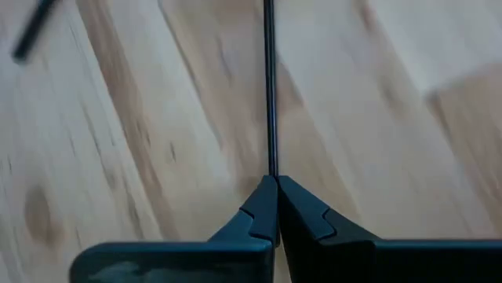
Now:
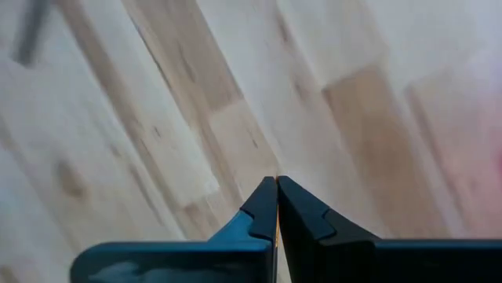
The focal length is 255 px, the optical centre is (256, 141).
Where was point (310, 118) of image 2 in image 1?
[405, 135]
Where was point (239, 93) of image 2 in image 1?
[296, 97]
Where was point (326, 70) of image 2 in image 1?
[430, 65]
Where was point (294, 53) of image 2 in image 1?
[380, 42]
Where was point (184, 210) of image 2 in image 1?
hidden
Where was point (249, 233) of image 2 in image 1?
on the gripper
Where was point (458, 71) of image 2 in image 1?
out of view
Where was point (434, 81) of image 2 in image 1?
out of view
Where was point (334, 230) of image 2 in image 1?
on the gripper
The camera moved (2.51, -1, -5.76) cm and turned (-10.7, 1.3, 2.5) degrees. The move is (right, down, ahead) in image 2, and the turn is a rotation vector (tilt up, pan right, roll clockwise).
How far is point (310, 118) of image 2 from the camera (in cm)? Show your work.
In image 1: (405, 135)
Lens distortion: small
Corrected for the turn = (405, 135) rotated by (10.7, -1.3, -2.5) degrees = (399, 80)
Shift in x = 399 − 310 = 89 px
Pixels from centre = 399 − 256 = 143 px
Depth = (focal length × move right − pixels from centre × move ahead) / shift = (255 × 2.51 − 143 × (-5.76)) / 89 = (640.05 − (-823.68)) / 89 = 1463.73 / 89 = 16.4 cm
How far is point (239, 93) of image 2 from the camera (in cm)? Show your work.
In image 1: (296, 97)
Lens distortion: small
Corrected for the turn = (296, 97) rotated by (10.7, -1.3, -2.5) degrees = (289, 44)
Shift in x = 289 − 239 = 50 px
Pixels from centre = 289 − 256 = 33 px
Depth = (focal length × move right − pixels from centre × move ahead) / shift = (255 × 2.51 − 33 × (-5.76)) / 50 = (640.05 − (-190.08)) / 50 = 830.13 / 50 = 16.6 cm
